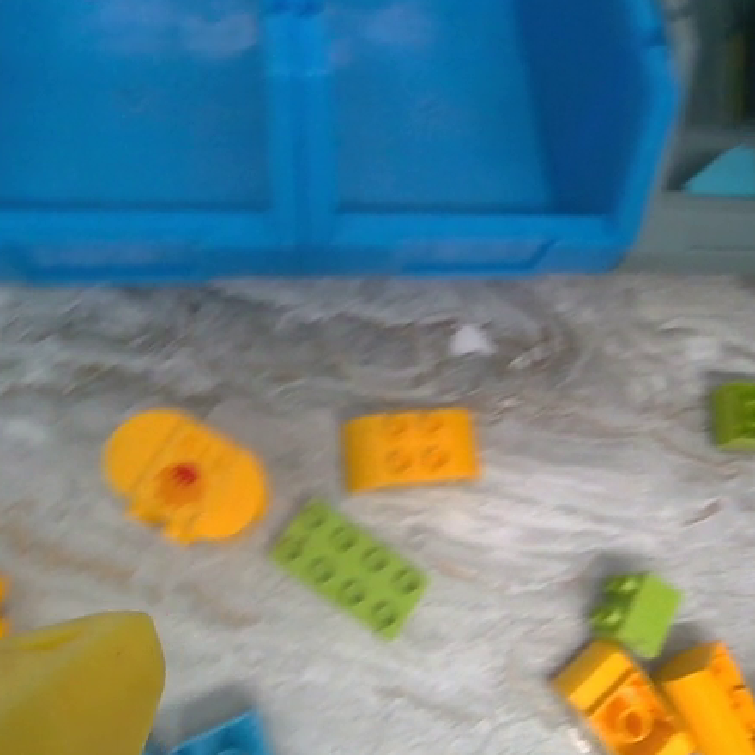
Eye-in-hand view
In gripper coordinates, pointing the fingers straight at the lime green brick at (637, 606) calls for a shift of 7 cm right and 13 cm down.
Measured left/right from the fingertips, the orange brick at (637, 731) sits 7 cm right.
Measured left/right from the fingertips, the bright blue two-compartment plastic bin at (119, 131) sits 18 cm left.
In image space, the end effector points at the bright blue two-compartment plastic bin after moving up.
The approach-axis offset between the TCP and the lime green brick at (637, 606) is 15 cm.
